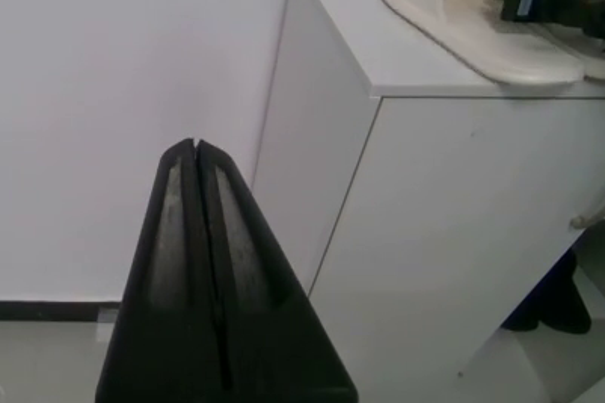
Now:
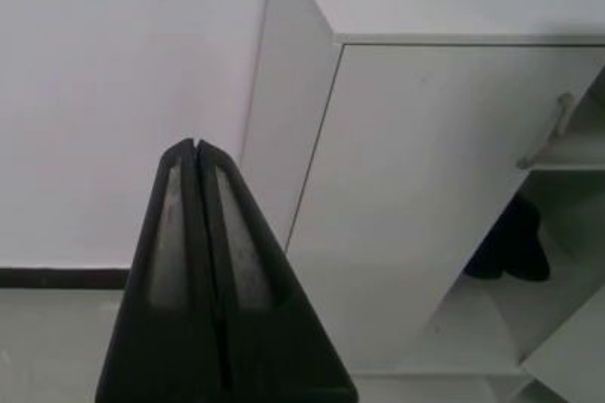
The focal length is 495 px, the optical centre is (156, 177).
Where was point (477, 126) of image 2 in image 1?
[530, 183]
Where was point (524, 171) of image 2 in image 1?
[578, 230]
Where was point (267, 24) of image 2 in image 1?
[282, 54]
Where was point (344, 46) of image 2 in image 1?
[383, 98]
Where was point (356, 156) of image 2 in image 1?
[389, 215]
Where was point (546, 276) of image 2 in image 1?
[587, 329]
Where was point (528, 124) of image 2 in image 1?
[590, 181]
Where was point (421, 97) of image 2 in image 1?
[468, 153]
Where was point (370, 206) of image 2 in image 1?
[401, 266]
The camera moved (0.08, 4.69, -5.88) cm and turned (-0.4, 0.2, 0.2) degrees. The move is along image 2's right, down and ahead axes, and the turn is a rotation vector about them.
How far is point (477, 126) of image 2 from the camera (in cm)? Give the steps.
Match in image 1: (530, 183)
Lens distortion: small
Without the rotation = (530, 183) rotated by (0.4, -0.2, -0.2) degrees = (527, 178)
Disparity in y = 178 - 126 = 52 px
Pixels from centre = 178 - 177 = 1 px
Depth = (focal length * move down - pixels from centre * move ahead) / disparity = (495 * 4.69 - 1 * (-5.88)) / 52 = (2321.55 - (-5.88)) / 52 = 2327.43 / 52 = 44.8 cm
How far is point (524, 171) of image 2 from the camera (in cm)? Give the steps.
Match in image 1: (578, 230)
Lens distortion: small
Without the rotation = (578, 230) rotated by (0.4, -0.2, -0.2) degrees = (575, 225)
Disparity in y = 225 - 171 = 54 px
Pixels from centre = 225 - 177 = 48 px
Depth = (focal length * move down - pixels from centre * move ahead) / disparity = (495 * 4.69 - 48 * (-5.88)) / 54 = (2321.55 - (-282.24)) / 54 = 2603.79 / 54 = 48.2 cm
